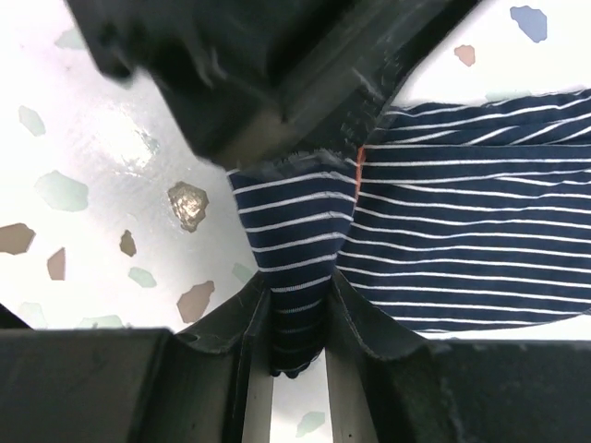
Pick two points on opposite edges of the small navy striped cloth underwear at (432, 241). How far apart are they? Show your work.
True span ≈ 9.6 cm
Edges: (404, 108), (452, 330)
Apparent span = √((452 − 404)² + (330 − 108)²) = 227 px
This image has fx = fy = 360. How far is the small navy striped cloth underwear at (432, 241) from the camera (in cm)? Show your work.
Distance = focal length × true span / apparent span = 360 × 9.6 / 227 = 15.2 cm
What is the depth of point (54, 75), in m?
0.13
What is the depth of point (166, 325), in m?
0.15
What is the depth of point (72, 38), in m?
0.13
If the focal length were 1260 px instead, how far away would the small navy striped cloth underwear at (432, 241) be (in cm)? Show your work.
Distance = focal length × true span / apparent span = 1260 × 9.6 / 227 = 53.3 cm
